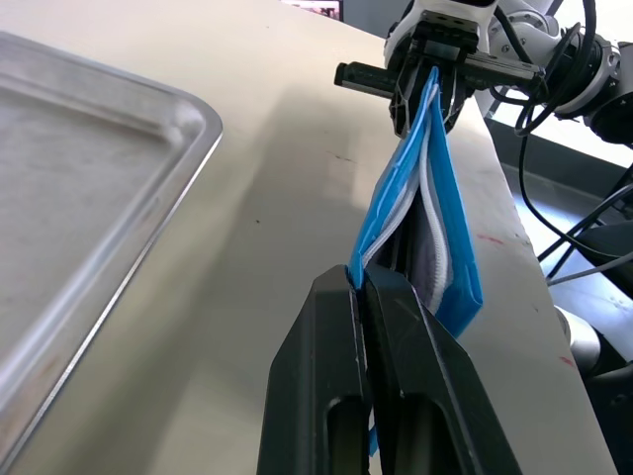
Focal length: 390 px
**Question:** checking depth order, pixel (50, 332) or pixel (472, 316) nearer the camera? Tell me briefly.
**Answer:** I'd say pixel (472, 316).

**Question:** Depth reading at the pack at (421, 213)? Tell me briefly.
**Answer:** 12.6 centimeters.

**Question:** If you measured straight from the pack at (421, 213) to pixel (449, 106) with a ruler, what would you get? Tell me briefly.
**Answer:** Somewhere around 12.1 centimeters.

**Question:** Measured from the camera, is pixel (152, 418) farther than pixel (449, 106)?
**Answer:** No.

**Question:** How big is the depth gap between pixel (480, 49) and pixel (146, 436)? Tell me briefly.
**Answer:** My estimate is 10.4 centimeters.

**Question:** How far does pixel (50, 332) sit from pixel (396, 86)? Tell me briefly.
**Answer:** I get 21.2 centimeters.

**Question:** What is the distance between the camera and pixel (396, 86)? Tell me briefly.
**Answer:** Approximately 23.1 centimeters.

